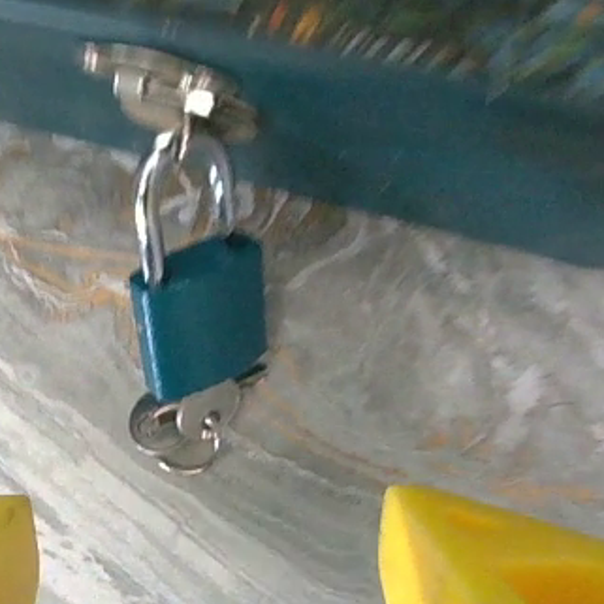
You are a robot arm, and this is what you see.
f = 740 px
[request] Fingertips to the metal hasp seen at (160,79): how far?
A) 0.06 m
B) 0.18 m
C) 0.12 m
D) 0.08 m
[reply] A
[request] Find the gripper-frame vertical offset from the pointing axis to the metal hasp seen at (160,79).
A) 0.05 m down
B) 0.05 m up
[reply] B
